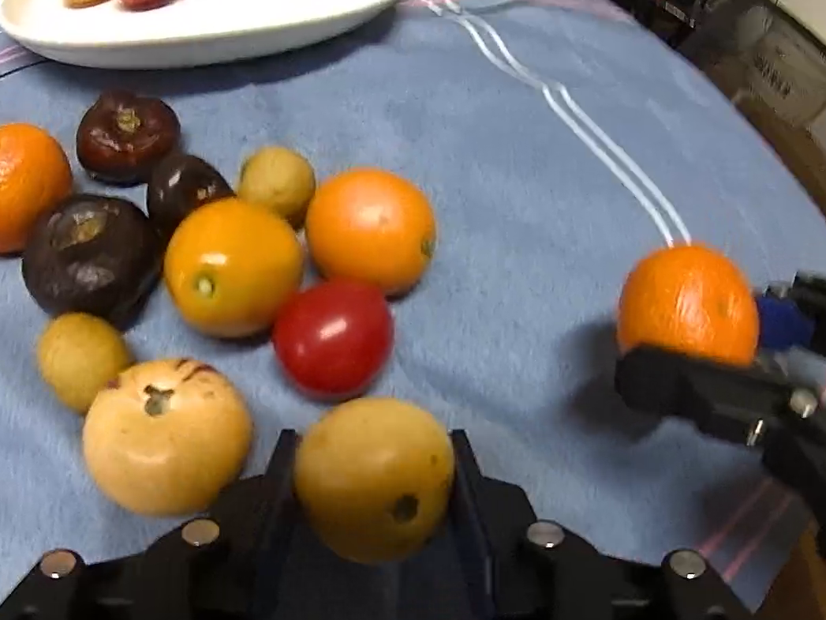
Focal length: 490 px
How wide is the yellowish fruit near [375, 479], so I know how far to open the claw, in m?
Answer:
About 0.036 meters, judging by the image.
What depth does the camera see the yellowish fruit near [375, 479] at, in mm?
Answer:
It's roughly 94 millimeters from the lens.
